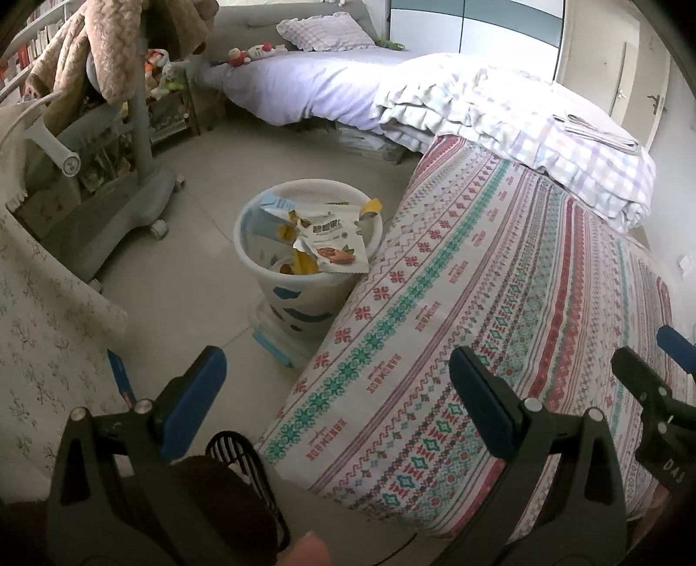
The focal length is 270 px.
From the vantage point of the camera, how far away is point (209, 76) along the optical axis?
105.9 centimetres

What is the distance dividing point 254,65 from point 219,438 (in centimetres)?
135.9

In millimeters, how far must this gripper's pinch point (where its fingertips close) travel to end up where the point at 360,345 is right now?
95

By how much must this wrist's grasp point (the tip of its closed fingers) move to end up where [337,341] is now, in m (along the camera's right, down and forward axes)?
(0.000, 0.023, 0.094)

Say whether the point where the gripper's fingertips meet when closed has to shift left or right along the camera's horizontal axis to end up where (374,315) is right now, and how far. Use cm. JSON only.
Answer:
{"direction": "right", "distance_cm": 3.3}

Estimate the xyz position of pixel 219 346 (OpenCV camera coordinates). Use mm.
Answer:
(-261, 159, 535)

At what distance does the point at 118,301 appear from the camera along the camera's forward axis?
59.3cm

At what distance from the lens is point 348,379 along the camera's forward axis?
7.97 inches

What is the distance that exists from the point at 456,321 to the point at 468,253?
0.321 feet

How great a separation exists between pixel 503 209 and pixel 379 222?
207 mm

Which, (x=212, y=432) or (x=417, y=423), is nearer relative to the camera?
(x=417, y=423)

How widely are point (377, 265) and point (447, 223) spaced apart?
122mm

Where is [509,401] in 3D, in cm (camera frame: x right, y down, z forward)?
(5.4, 4.0, 6.5)

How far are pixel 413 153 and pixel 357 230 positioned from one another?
95.7cm

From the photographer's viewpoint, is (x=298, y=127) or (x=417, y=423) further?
(x=298, y=127)

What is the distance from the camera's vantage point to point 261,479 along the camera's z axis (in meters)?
0.35

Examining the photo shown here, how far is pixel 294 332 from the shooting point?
1.344ft

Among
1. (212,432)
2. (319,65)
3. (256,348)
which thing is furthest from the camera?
(319,65)

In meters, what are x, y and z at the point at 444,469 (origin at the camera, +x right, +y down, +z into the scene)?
(0.081, 0.149, 0.152)

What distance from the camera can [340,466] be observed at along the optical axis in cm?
15.8

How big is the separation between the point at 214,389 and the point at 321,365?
130 mm

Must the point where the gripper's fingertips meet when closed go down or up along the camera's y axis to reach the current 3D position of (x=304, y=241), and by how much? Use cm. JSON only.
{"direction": "up", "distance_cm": 7.0}

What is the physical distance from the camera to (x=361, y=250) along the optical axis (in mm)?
280

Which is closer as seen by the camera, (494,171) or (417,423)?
(417,423)

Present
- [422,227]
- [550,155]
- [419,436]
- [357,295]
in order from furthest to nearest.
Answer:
[550,155]
[422,227]
[357,295]
[419,436]

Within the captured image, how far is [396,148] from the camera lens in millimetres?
952

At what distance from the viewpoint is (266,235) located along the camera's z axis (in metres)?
0.35
